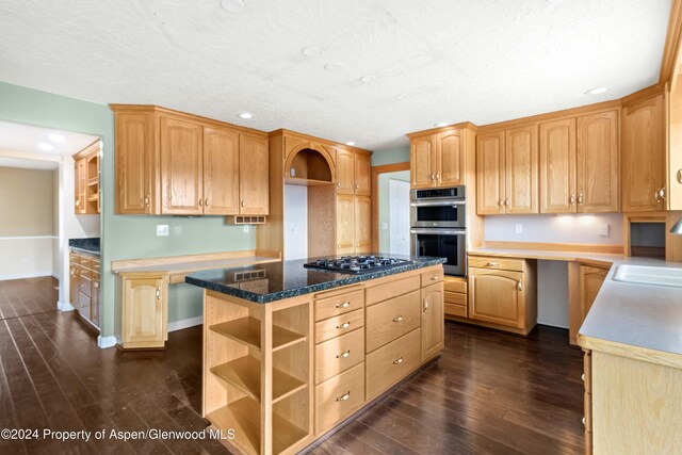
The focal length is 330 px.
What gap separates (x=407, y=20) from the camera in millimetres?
1933

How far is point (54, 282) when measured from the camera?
21.5 ft

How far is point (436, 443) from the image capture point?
184cm

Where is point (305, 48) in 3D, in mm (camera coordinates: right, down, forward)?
(-243, -1218, 2221)

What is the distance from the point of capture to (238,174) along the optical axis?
4047 millimetres

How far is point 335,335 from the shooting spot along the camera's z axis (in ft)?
6.23

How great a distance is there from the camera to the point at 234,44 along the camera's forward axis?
2156 millimetres

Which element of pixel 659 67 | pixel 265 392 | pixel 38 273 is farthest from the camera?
pixel 38 273

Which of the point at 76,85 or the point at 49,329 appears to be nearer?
the point at 76,85

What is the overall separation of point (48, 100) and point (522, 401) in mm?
4538

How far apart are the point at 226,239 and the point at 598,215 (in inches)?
173

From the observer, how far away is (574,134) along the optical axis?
344cm

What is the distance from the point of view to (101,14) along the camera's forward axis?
1841 mm

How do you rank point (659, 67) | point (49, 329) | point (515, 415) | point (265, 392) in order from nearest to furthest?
point (265, 392), point (515, 415), point (659, 67), point (49, 329)

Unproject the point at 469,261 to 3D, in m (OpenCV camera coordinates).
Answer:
(1.52, 0.40, 3.87)

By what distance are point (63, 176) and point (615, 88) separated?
668cm

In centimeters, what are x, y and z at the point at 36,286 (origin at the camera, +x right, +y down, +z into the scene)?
(-579, 111, 621)

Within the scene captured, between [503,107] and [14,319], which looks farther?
[14,319]

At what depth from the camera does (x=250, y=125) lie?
3982 millimetres

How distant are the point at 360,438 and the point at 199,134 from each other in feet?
11.0

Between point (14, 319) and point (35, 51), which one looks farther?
point (14, 319)

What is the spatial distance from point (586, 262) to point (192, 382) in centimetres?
364

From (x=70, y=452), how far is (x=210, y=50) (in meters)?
2.55
